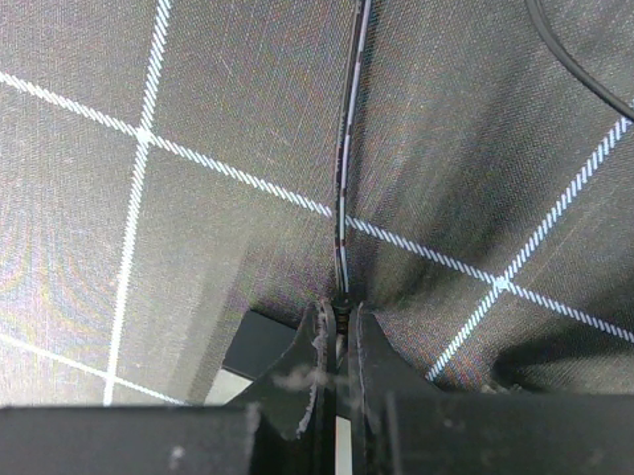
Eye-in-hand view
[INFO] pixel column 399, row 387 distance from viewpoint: 0.085 m
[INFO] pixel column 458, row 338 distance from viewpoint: 0.155 m
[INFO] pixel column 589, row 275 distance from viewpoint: 0.133 m
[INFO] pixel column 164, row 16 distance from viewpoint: 0.120 m
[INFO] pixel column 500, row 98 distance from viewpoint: 0.113 m
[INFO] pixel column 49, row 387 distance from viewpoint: 0.215 m
